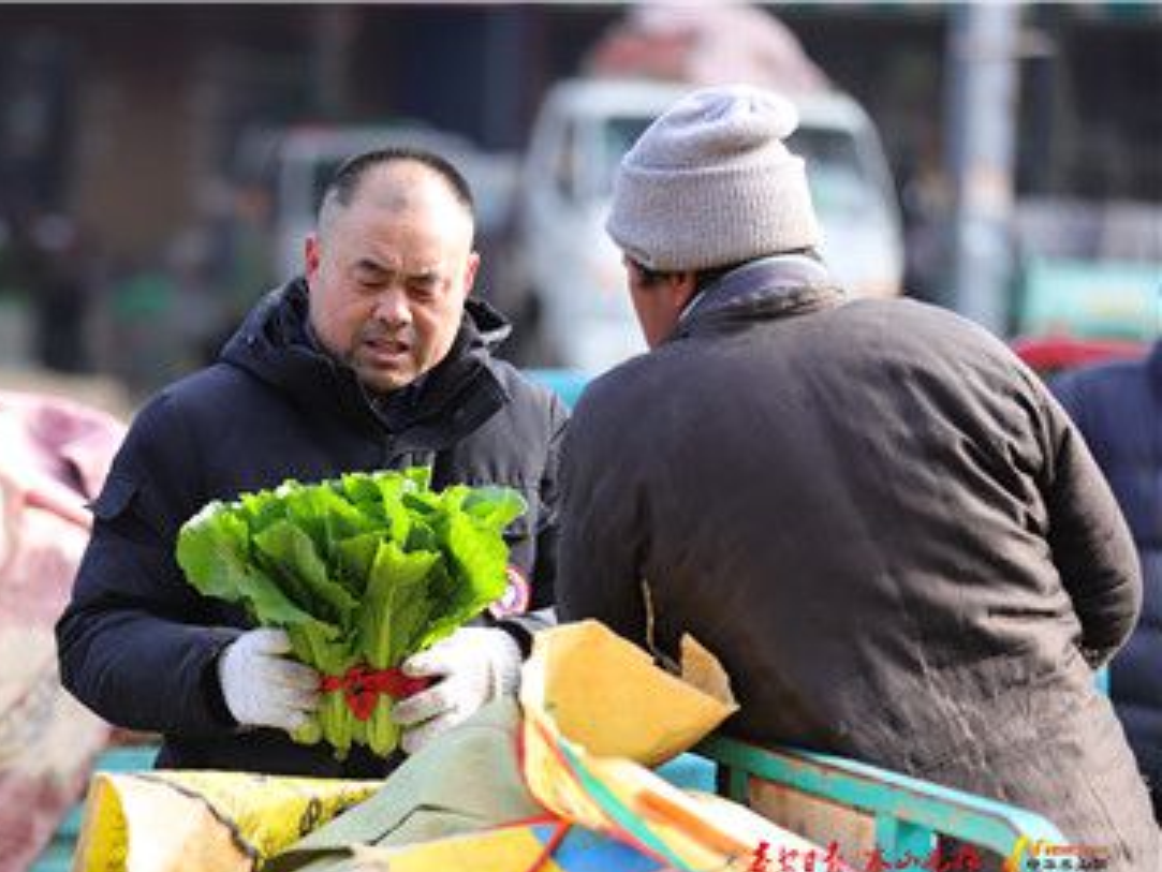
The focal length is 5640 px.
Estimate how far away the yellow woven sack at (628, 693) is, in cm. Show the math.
Endpoints: (523, 675), (734, 711)
Physical size ≈ 24.6 cm
Apparent size = sqrt((734 - 523)^2 + (711 - 675)^2) = 214 px
Distance = focal length * physical size / apparent size = 5640 * 24.6 / 214 = 648.3 cm
